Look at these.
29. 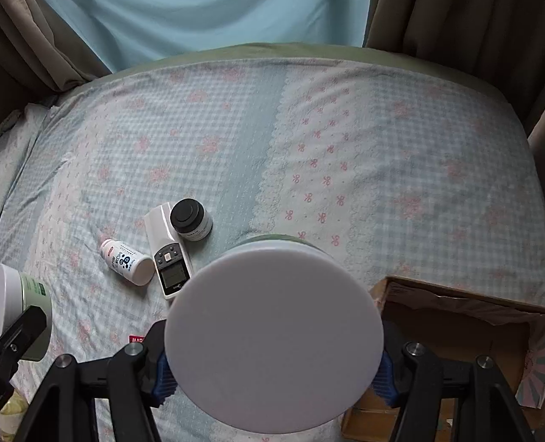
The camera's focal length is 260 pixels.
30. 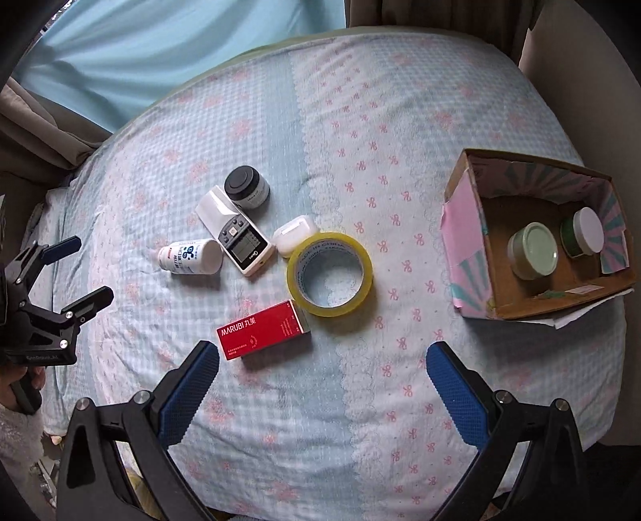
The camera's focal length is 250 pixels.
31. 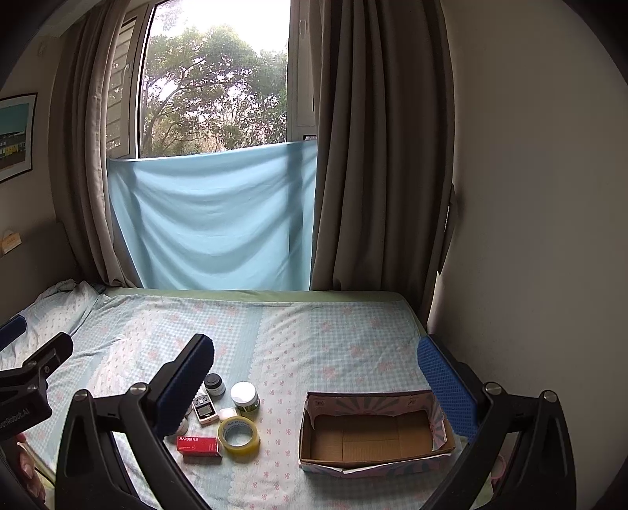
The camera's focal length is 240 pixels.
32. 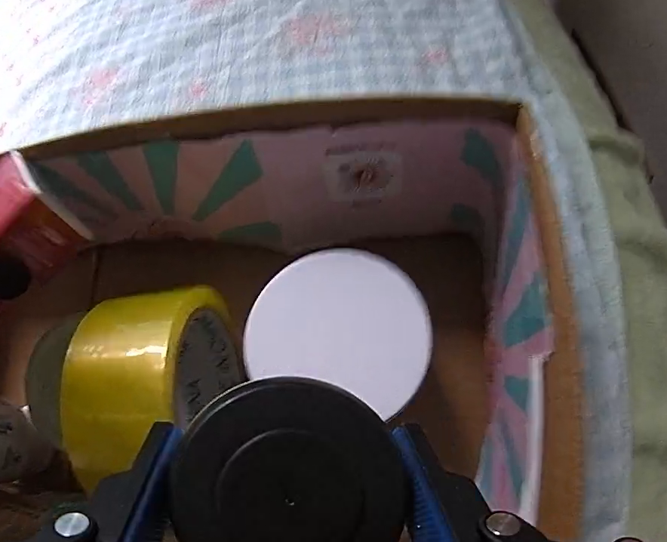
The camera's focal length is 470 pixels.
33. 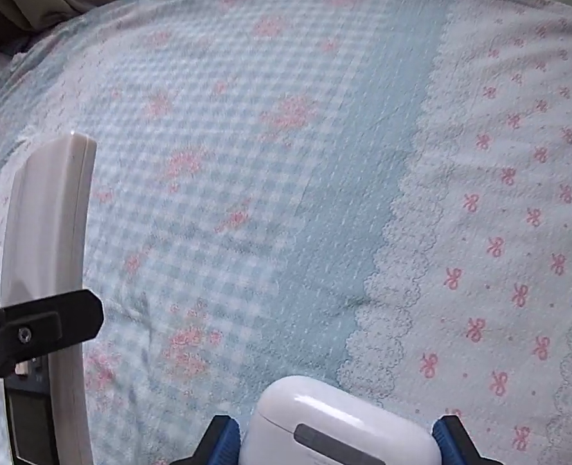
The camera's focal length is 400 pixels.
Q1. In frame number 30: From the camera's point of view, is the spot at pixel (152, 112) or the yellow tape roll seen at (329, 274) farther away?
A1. the spot at pixel (152, 112)

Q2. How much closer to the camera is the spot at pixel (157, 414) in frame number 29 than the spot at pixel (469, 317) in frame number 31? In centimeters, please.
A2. 44.4 cm

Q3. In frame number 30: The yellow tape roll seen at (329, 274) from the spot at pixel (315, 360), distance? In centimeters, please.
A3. approx. 10.8 cm

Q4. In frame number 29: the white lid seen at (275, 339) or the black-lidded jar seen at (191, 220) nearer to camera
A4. the white lid

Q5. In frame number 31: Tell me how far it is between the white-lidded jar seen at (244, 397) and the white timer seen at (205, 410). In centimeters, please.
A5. approx. 12.1 cm

